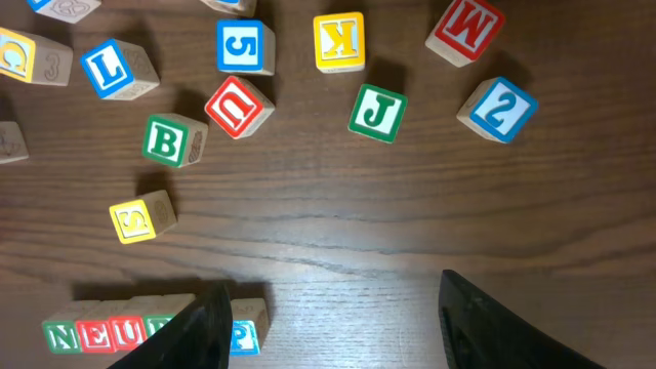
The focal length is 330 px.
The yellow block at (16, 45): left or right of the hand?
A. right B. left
B
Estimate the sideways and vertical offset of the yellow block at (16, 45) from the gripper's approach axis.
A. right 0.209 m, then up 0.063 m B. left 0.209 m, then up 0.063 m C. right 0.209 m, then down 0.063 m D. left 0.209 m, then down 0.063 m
B
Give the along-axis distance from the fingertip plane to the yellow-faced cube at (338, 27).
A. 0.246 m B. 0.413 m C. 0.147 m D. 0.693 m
C
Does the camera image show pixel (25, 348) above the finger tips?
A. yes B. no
B
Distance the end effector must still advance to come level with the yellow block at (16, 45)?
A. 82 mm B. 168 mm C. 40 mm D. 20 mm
B
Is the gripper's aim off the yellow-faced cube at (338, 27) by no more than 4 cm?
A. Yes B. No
B
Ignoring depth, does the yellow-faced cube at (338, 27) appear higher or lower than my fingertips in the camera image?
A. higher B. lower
A
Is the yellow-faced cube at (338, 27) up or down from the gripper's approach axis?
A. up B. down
A
